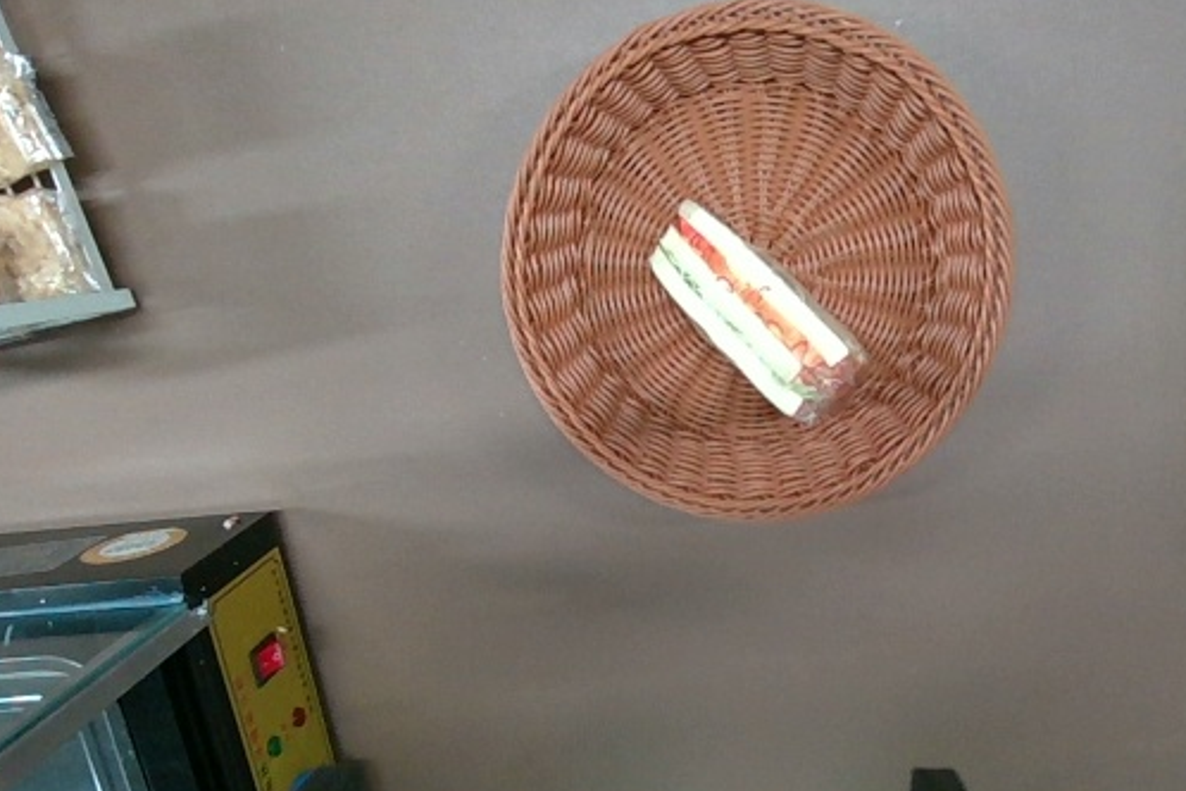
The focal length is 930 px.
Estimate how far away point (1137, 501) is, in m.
0.623
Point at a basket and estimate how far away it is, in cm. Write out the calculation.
Location: (832, 189)
Edge pixels: (503, 258), (1010, 258)
Span in pixels = 1010 - 503 = 507 px
Real span ≈ 29.0 cm
Depth = focal length * real span / span in pixels = 930 * 29.0 / 507 = 53.2 cm
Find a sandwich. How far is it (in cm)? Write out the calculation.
Location: (756, 310)
Edge pixels: (715, 345), (784, 276)
Span in pixels = sqrt((784 - 715)^2 + (345 - 276)^2) = 98 px
Real span ≈ 5.2 cm
Depth = focal length * real span / span in pixels = 930 * 5.2 / 98 = 49.3 cm
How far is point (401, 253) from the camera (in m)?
0.587
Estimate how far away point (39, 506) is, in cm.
64.7
